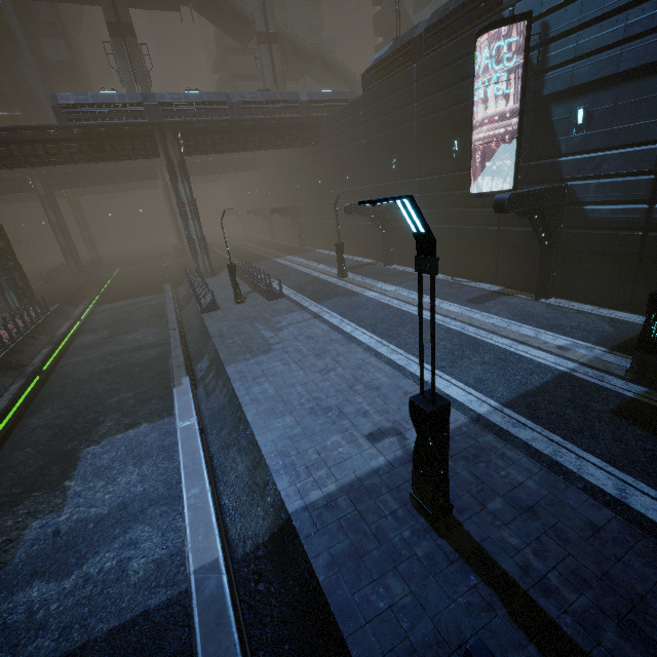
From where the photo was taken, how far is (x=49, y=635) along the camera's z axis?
6.08 meters

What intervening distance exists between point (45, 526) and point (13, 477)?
314 cm

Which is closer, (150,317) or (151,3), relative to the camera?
(150,317)

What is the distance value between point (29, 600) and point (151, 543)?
7.53ft

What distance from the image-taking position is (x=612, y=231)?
41.4ft

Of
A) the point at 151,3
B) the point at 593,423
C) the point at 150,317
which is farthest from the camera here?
the point at 151,3

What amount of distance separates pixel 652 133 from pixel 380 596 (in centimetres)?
1586

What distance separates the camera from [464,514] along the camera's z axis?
610cm

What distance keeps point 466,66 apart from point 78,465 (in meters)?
23.1

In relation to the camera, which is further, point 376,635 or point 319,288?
point 319,288

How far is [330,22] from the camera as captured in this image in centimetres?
6969

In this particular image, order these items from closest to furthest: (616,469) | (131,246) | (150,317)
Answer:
(616,469), (150,317), (131,246)

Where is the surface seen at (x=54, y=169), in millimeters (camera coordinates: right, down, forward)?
(-31699, -18377, 38062)

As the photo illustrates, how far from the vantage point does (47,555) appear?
24.9ft

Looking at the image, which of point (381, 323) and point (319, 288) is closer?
point (381, 323)

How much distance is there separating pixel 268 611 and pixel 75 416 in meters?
11.6

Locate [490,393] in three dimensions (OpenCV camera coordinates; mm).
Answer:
(4587, 1849, 9320)

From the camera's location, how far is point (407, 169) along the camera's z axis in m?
21.8

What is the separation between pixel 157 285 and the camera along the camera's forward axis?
3509 centimetres

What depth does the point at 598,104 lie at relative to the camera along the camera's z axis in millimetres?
12078

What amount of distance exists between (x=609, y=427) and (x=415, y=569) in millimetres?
5811

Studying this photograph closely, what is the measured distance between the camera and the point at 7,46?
3669 cm

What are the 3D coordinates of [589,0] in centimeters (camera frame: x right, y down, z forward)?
(905, -1136, 1138)
